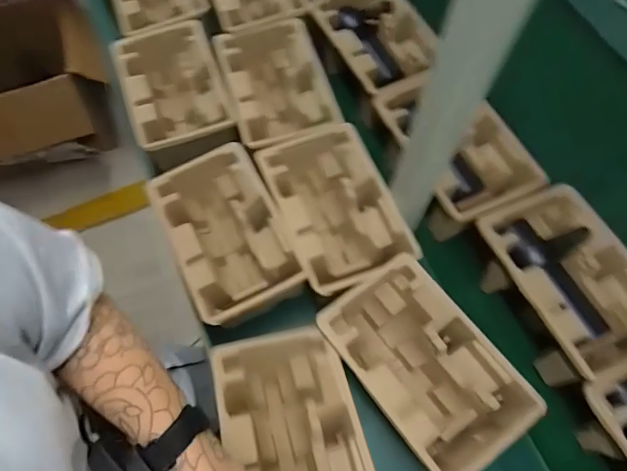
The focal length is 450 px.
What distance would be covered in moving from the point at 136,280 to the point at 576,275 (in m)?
1.182

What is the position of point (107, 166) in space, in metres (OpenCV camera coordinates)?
(-0.780, -0.258, 1.634)

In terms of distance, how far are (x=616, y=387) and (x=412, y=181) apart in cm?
32.0

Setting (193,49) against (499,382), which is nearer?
(499,382)

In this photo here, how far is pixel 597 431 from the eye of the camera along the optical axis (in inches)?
21.90

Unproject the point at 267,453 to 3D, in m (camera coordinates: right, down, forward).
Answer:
(-0.057, 0.258, 0.521)

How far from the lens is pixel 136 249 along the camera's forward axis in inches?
53.13

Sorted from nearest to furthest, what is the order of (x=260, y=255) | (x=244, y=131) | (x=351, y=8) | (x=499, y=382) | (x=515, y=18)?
(x=515, y=18) < (x=499, y=382) < (x=260, y=255) < (x=244, y=131) < (x=351, y=8)

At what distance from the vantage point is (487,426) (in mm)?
538

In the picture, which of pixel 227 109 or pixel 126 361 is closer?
pixel 126 361

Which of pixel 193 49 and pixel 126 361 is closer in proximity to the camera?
pixel 126 361

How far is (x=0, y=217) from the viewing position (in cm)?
26.2

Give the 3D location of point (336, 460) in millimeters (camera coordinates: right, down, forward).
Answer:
(23, 241, 477)

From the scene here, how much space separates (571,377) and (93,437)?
532 mm

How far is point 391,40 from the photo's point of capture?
2.481ft

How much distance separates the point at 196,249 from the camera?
0.571 m

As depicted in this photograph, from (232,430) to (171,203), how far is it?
0.301 meters

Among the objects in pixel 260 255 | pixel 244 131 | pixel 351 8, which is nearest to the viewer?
pixel 260 255

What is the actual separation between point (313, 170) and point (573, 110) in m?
0.474

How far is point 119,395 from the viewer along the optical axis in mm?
340

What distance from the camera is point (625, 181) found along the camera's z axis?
835 millimetres

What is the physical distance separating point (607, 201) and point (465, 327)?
49.6 cm

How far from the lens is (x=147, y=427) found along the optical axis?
13.57 inches
